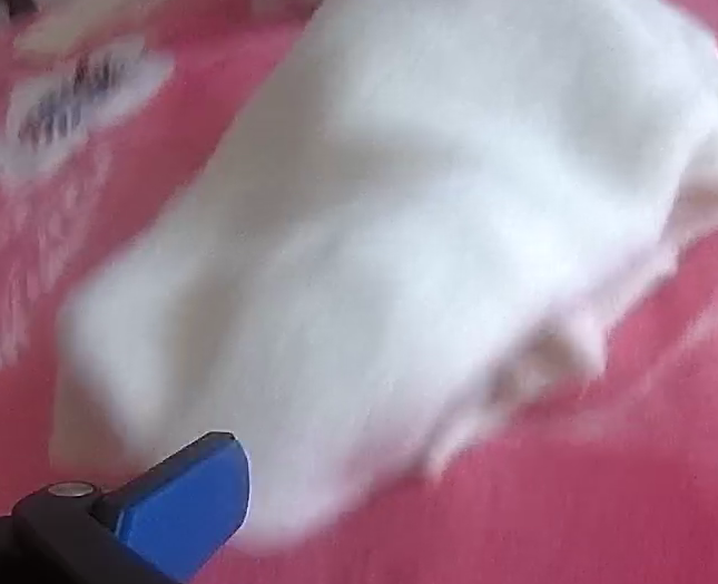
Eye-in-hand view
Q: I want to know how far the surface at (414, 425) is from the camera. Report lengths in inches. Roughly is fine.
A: 9 inches.
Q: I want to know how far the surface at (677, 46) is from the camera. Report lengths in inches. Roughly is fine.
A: 12 inches.
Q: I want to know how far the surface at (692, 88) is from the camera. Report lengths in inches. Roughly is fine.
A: 12 inches.
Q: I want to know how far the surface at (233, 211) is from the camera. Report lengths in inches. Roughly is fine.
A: 14 inches.
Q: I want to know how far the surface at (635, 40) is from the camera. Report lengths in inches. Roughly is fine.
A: 12 inches.
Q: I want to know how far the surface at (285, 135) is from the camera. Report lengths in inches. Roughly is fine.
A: 14 inches.
